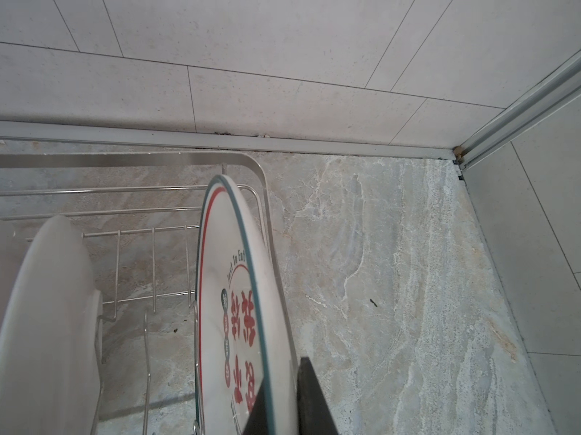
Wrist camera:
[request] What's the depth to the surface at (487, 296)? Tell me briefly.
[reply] The surface at (487, 296) is at a depth of 34.2 cm.
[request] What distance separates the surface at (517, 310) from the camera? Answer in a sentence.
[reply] The camera is separated from the surface at (517, 310) by 39.2 cm.
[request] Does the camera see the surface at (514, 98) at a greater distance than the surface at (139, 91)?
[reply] yep
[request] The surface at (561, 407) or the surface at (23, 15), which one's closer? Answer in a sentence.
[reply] For the surface at (23, 15) versus the surface at (561, 407), closer to the camera is the surface at (23, 15).
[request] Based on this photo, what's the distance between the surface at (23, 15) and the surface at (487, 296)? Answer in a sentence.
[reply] The 3D distance between the surface at (23, 15) and the surface at (487, 296) comes to 57.8 cm.
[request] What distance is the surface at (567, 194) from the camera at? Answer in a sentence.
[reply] Along the camera's viewing axis, the surface at (567, 194) is 34.6 cm out.
